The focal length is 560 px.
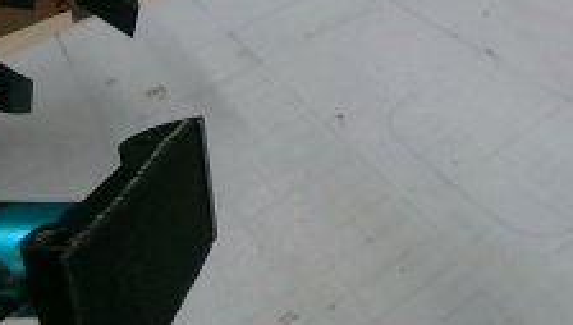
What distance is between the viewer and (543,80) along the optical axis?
33.5cm

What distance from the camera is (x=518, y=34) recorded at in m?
0.379

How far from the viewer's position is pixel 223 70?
0.444 m

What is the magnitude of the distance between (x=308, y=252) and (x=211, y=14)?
30.5 cm

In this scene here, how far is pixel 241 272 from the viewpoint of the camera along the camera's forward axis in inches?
11.62

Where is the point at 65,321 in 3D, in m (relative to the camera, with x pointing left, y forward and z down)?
(0.024, 0.069, 0.018)

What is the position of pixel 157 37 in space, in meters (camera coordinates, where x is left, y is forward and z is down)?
(0.112, 0.515, -0.113)

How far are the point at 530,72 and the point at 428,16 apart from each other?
4.45 inches

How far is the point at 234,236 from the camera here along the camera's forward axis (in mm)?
314

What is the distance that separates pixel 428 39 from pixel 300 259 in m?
0.207

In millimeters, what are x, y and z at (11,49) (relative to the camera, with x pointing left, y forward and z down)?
(273, 609, -116)

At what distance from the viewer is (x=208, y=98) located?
42.1 cm

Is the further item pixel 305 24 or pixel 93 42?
pixel 93 42

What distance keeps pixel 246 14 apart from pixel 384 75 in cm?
17.5

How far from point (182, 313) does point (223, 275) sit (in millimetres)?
26

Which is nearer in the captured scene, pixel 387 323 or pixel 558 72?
pixel 387 323

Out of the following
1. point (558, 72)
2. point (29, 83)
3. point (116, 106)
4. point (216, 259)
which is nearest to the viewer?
point (29, 83)

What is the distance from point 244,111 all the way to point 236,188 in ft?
0.245

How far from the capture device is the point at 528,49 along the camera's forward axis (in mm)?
363

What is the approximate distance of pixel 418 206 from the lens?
29.1 centimetres

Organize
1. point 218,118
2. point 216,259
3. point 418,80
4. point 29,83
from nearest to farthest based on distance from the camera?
1. point 29,83
2. point 216,259
3. point 418,80
4. point 218,118

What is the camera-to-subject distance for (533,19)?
388mm

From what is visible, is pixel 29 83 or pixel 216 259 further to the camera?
pixel 216 259
